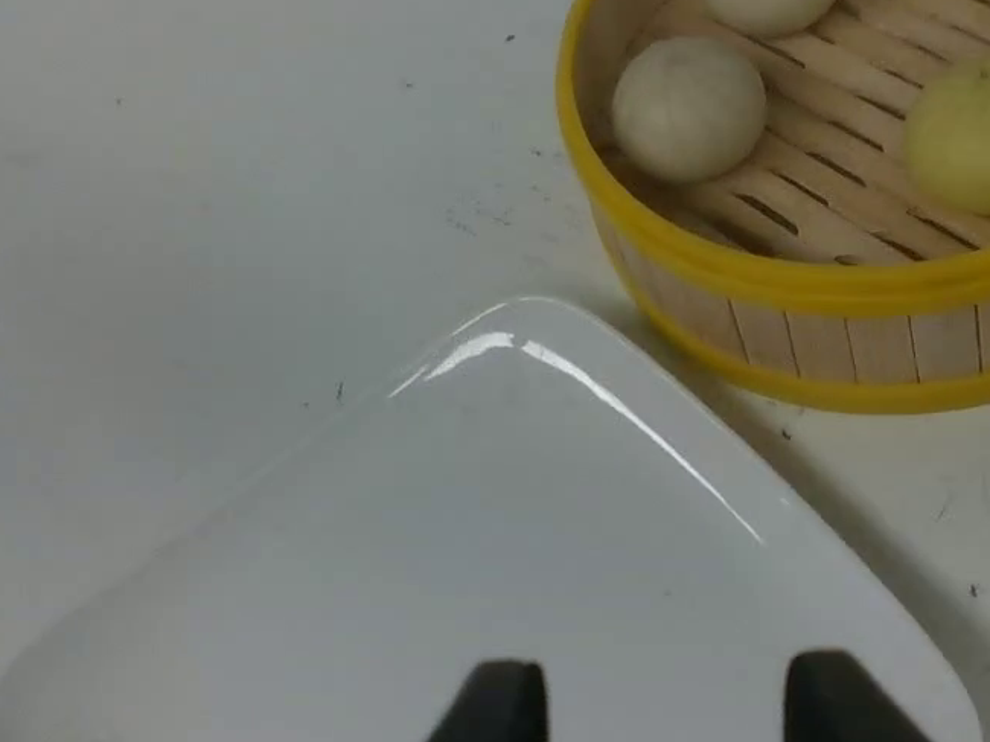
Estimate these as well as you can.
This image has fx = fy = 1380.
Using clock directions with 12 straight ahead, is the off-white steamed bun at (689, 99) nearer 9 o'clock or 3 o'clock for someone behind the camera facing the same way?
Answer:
3 o'clock
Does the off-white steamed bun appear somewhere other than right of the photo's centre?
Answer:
no
